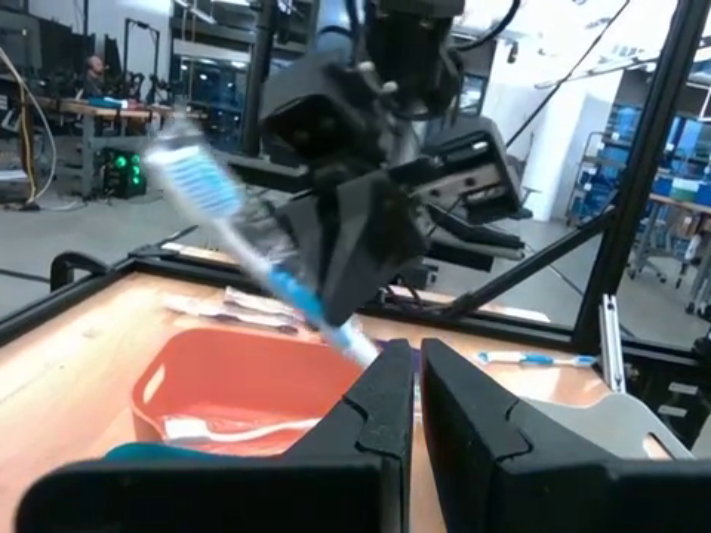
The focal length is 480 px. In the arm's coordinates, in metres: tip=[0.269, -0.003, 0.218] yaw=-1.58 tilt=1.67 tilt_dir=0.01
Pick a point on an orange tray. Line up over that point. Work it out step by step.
Orange tray: at (240, 379)
Spot straight below the gripper: below the picture
Error right in the picture ≈ -0.098 m
Error up in the picture ≈ 0.295 m
Picture right, in the arm's axes = (cos(yaw), sin(yaw)) = (cos(-1.58), sin(-1.58)) = (-0.009, -1.000)
Picture up, in the arm's axes = (-sin(yaw), cos(yaw)) = (1.000, -0.009)
Move = error right · picture right + error up · picture up = -0.098 · (-0.009, -1.000) + 0.295 · (1.000, -0.009) = (0.296, 0.095) m
Goal = tip + move = (0.269, -0.003) + (0.296, 0.095) = (0.565, 0.092) m
Distance to move = √(0.296² + 0.095²) = 0.311 m
Lined up already (within 0.02 m)? 0.311 ≥ 0.02, so no
